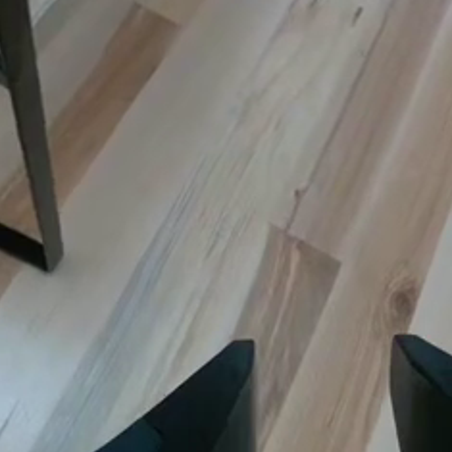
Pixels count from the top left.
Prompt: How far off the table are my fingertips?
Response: The drop is 17.3 cm.

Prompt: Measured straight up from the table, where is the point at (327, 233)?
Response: It's 0.0 cm up.

